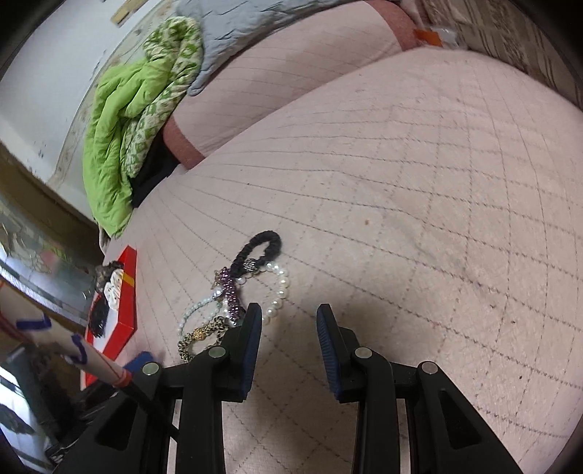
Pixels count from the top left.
Which one is more distant from the lens: the surface at (286, 431) or the surface at (319, 288)?
Answer: the surface at (319, 288)
When you look at this picture and think about how far things are from the camera, which would you say is nearer, the surface at (340, 89) or the surface at (382, 135)?
Answer: the surface at (382, 135)
Taking the surface at (299, 410) as the closer one, how much farther is the surface at (157, 290)? Answer in meters.
Answer: roughly 0.188 meters
What's the range from the camera to the surface at (148, 310)? Answer in meters.
Answer: roughly 0.298 meters
Based on this photo, what's the distance between the surface at (299, 410) and the surface at (340, 89)? Answer in meters.
Answer: roughly 0.474 meters
how far between the surface at (157, 290) and the surface at (286, 431)
Answer in meters.
Answer: roughly 0.289 meters
